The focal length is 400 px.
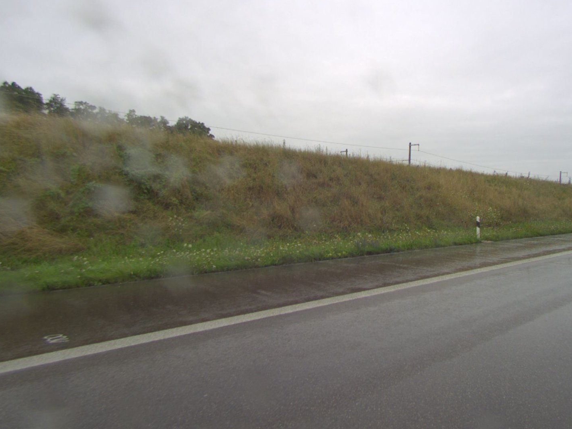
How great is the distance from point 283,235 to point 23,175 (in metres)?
8.07

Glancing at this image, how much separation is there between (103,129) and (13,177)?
4.83 meters

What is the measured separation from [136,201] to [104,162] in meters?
2.08

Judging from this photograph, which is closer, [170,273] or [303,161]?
[170,273]

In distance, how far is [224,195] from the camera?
14961 millimetres

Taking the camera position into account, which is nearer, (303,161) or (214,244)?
(214,244)

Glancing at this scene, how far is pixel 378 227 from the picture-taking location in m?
17.7

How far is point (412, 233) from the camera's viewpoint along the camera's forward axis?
53.7 ft

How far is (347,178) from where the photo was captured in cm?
2107

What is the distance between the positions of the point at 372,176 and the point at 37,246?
1707 centimetres

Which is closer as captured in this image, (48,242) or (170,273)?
(170,273)

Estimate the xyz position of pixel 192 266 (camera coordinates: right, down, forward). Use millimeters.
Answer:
(-2063, 1106, 9051)

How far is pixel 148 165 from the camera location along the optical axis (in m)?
14.1

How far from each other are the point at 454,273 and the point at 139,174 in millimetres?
9797

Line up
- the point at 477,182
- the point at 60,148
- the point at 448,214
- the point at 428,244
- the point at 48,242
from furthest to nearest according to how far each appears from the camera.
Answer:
the point at 477,182 → the point at 448,214 → the point at 428,244 → the point at 60,148 → the point at 48,242

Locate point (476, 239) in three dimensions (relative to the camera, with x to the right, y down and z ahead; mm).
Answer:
(8086, 1028, 16512)

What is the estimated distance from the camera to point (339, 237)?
1325cm

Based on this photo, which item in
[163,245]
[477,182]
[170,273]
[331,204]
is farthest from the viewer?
[477,182]

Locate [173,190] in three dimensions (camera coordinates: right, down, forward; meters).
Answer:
(-3.87, -0.81, 14.04)

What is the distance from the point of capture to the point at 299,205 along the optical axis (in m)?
16.2

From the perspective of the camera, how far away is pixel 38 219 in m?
10.9

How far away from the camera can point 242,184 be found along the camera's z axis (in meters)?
16.0

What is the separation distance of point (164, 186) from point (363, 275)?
31.4 ft
